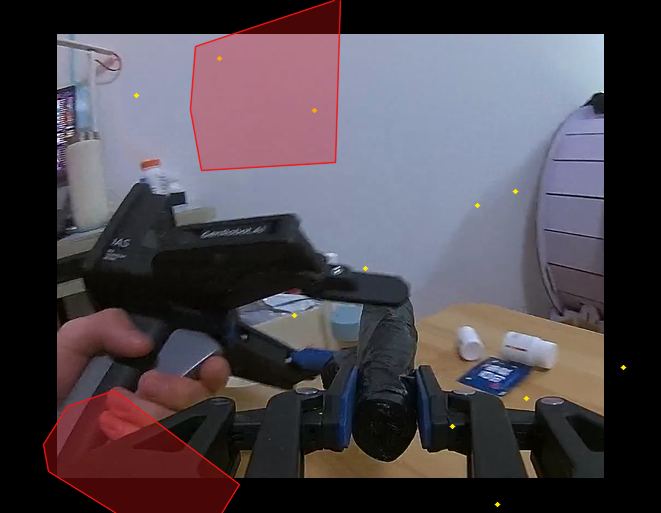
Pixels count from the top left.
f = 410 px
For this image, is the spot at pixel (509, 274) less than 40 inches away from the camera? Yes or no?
No

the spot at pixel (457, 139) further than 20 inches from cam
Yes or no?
Yes

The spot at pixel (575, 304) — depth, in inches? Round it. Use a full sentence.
In camera coordinates, the spot at pixel (575, 304) has a depth of 46 inches.

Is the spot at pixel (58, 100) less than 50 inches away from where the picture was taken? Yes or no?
Yes

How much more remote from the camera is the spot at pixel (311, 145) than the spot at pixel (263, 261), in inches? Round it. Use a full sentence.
The additional distance from the camera to the spot at pixel (311, 145), beyond the spot at pixel (263, 261), is 31 inches.

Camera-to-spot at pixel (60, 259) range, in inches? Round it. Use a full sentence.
The spot at pixel (60, 259) appears at a camera distance of 18 inches.

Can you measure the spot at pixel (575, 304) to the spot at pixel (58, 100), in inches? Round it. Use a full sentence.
The Euclidean distance from the spot at pixel (575, 304) to the spot at pixel (58, 100) measures 61 inches.

